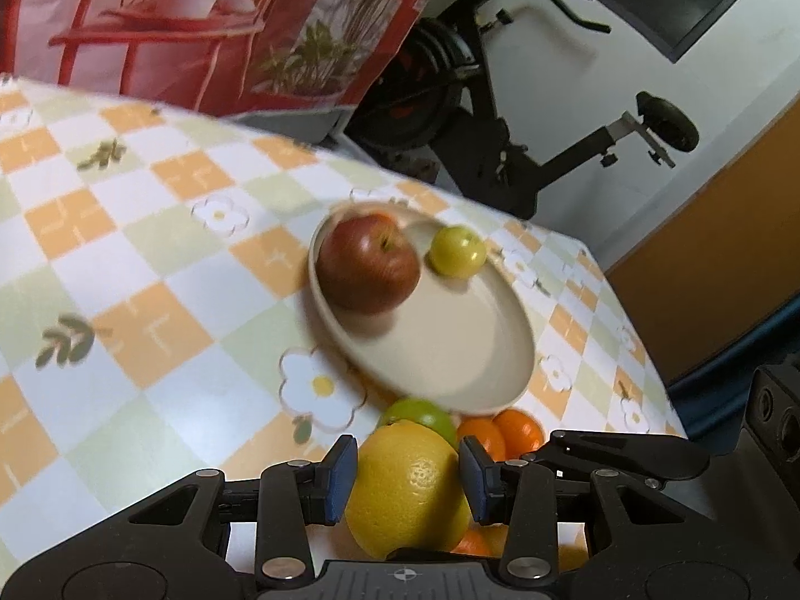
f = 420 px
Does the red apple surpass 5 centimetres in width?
yes
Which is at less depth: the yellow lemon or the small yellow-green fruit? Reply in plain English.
The yellow lemon is closer to the camera.
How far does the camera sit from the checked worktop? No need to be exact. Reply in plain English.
Roughly 22 centimetres.
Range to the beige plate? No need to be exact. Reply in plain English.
About 31 centimetres from the camera.
